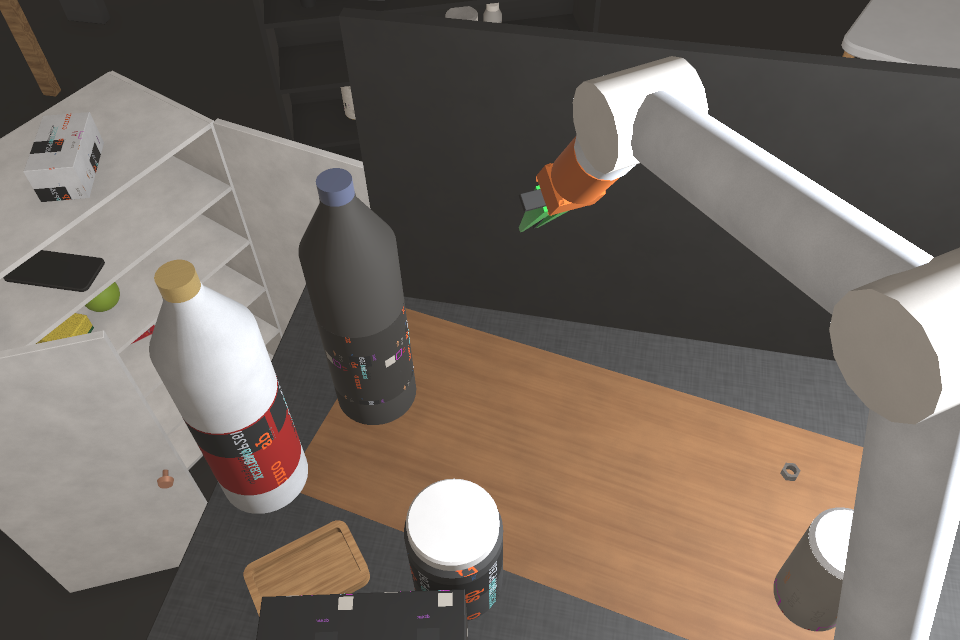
* **the bottle at (226, 391) distance to camera (centimetres):** 67.1
* **3D distance between the bottle at (226, 391) and the can at (815, 572) (centimetres):** 50.5
* **the point at (636, 5) z distance from camera (centimetres):** 303.2
* **real distance the tray at (310, 566) to the nut at (787, 474) (centimetres):** 48.5
* **3D dist the point at (858, 510) to the point at (807, 576) (centimetres):** 25.3
